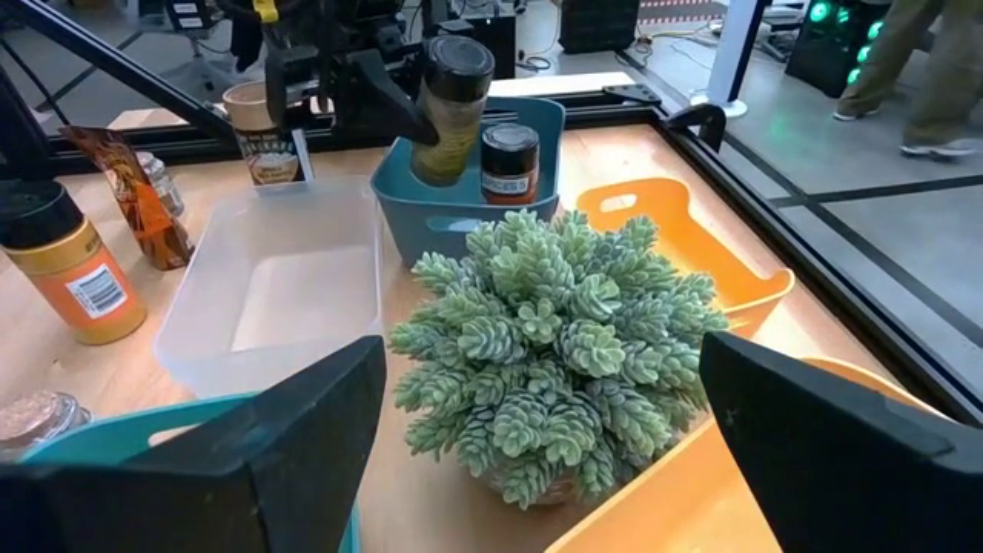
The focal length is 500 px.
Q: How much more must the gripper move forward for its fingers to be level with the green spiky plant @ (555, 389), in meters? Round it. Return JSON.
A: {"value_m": 0.07}
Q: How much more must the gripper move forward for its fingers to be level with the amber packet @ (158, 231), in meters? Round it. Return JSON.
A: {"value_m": 0.30}
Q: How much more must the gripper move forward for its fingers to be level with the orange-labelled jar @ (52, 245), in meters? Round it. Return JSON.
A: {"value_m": 0.20}
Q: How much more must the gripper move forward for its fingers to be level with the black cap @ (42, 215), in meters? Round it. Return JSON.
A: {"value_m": 0.20}
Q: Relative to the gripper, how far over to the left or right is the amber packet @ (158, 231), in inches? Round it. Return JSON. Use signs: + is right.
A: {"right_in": -11}
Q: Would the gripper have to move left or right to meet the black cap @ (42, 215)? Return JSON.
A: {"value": "left"}
